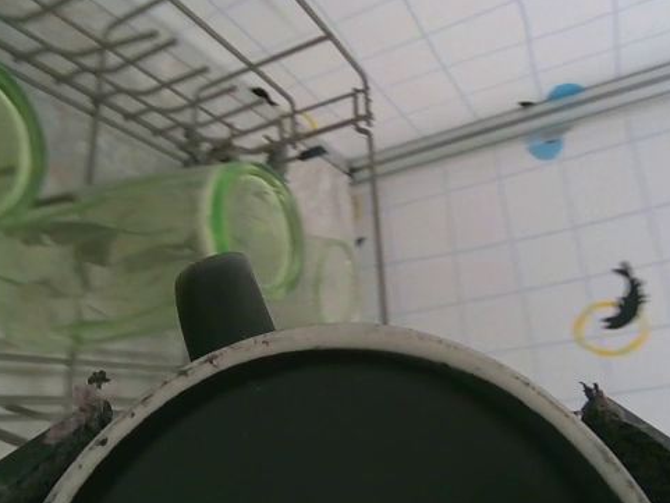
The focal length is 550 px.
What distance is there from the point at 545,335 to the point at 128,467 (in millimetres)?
692

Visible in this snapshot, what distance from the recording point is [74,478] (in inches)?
3.01

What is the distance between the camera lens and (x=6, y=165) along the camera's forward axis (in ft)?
0.615

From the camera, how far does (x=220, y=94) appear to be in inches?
19.75

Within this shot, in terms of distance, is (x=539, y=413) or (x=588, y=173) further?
(x=588, y=173)

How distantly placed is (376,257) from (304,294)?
0.516 m

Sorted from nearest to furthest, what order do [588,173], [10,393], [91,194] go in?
[91,194]
[10,393]
[588,173]

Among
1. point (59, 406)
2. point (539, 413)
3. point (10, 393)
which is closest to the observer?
point (539, 413)

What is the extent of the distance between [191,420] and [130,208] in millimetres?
161

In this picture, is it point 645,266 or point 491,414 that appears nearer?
point 491,414

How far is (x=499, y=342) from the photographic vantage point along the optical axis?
0.724 m

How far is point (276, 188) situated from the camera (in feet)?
0.792

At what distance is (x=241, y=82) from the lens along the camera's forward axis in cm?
60.7

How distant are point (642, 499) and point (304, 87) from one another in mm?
618

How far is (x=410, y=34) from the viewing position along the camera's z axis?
56.5 cm

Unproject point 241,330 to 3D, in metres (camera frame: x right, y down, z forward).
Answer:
(-0.022, 0.019, 0.130)

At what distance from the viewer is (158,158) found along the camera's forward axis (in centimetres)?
42.6

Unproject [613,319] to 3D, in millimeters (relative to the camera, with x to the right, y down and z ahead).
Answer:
(342, 84, 665)

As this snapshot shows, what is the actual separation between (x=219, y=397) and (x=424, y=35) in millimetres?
559

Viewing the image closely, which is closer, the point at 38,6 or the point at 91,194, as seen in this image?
the point at 91,194

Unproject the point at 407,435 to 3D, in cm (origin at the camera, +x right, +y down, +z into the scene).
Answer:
(1.1, 2.7, 8.1)

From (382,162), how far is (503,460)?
0.767m

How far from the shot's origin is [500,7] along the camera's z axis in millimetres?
538
